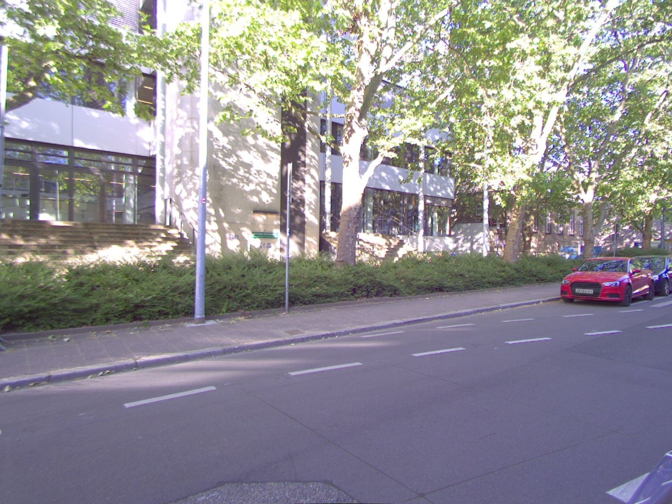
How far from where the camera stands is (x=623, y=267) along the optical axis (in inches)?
561

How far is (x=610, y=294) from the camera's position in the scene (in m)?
11.8

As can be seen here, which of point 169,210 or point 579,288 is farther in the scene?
point 169,210

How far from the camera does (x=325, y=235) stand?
2101 cm

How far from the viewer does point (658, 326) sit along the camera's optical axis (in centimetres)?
829

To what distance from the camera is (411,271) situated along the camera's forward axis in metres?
12.9

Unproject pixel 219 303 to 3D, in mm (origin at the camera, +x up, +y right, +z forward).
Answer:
(-1041, -2437, 8784)

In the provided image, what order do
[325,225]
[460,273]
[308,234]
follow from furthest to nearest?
[325,225]
[308,234]
[460,273]

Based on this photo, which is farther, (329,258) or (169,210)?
(169,210)

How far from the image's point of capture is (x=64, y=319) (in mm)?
6978

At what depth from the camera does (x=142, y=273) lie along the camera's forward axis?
8920 mm

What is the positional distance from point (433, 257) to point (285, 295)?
7453 mm

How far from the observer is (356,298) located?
10.8 meters

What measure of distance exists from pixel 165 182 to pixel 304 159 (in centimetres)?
609

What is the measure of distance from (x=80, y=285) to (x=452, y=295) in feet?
32.0

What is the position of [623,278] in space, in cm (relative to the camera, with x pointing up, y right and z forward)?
(-74, 829, 1187)

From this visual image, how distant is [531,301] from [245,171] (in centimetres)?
1186

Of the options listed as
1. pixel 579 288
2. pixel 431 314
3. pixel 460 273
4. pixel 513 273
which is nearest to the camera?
pixel 431 314

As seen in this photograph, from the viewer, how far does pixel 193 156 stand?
54.4ft

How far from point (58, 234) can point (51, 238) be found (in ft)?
1.31

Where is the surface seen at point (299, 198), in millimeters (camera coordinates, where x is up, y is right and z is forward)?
(2379, -1686, 19210)

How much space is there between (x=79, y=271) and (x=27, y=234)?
253 inches

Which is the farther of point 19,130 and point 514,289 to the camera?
point 19,130
